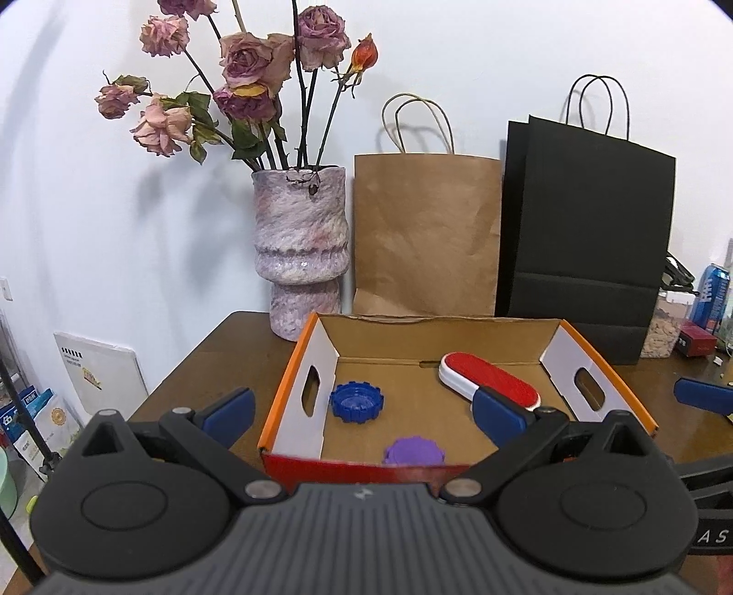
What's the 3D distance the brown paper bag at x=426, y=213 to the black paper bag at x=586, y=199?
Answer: The distance is about 21.7 centimeters.
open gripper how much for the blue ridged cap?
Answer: About 5.3 centimeters, judging by the image.
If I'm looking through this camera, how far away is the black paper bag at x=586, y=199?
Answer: Its depth is about 35.2 centimeters.
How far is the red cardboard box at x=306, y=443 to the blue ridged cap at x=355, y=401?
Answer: The distance is about 7.8 centimeters.
